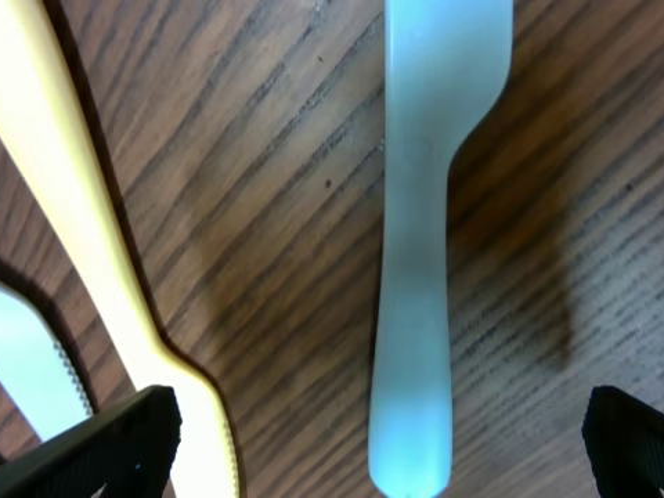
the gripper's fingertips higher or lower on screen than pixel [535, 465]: Higher.
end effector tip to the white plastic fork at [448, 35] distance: 7.6 cm.
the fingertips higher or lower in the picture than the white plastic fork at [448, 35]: Lower.
